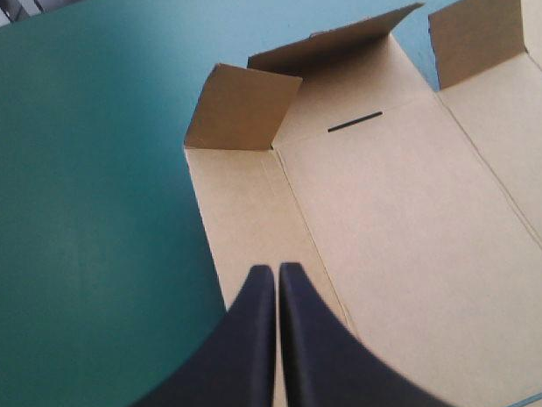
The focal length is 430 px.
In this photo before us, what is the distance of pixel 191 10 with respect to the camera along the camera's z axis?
56.4 centimetres

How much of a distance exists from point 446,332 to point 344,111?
23.0cm

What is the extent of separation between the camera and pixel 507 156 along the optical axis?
40.4 cm

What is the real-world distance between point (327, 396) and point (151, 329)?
0.343m

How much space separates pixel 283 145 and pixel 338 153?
0.056 m

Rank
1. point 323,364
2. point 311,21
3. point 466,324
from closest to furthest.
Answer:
1. point 323,364
2. point 466,324
3. point 311,21

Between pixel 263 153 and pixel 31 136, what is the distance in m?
0.276

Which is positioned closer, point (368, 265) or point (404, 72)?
point (368, 265)

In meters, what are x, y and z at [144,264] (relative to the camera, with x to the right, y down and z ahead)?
(-0.117, 0.056, 0.405)

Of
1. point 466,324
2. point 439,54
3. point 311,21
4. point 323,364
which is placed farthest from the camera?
point 311,21

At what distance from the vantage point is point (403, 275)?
0.369m

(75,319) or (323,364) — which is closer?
(323,364)

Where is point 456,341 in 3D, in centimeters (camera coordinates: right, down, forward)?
(14.2, 10.6, 34.2)

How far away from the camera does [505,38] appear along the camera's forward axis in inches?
16.88

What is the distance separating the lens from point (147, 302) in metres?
0.388

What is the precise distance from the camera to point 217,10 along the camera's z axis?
1.833 ft

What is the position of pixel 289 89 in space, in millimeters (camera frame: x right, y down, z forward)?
(16, -101, 382)

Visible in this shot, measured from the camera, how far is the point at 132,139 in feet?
1.560

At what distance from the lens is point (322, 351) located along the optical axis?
76 millimetres

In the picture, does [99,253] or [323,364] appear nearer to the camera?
[323,364]

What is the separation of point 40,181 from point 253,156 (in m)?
0.234

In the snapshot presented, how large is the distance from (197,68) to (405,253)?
32.0 centimetres

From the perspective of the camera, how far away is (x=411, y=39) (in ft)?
1.598
